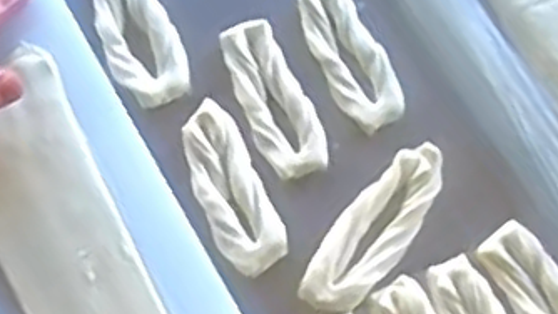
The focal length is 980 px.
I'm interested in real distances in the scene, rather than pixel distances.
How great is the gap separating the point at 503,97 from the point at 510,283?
11.6 centimetres

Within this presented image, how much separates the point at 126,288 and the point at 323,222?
0.126m

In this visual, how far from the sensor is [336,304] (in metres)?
0.596

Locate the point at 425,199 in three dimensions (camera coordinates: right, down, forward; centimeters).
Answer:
(9.1, 2.7, 61.0)

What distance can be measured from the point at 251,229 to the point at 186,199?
46mm

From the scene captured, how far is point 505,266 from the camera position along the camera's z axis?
0.598m

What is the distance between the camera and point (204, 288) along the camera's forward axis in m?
0.676

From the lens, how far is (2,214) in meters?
0.596

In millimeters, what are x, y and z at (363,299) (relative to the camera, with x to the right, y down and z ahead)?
(51, 86, 597)

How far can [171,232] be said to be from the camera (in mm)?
671

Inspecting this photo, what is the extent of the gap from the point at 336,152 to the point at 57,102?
17.7 centimetres

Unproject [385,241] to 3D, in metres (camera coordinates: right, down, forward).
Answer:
(0.065, 0.052, 0.605)

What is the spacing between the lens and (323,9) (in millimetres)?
648

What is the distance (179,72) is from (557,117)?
242 millimetres

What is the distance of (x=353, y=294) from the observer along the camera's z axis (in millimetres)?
596

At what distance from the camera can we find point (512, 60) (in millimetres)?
622

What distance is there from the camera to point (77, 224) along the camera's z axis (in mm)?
586

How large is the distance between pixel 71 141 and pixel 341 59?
178 millimetres
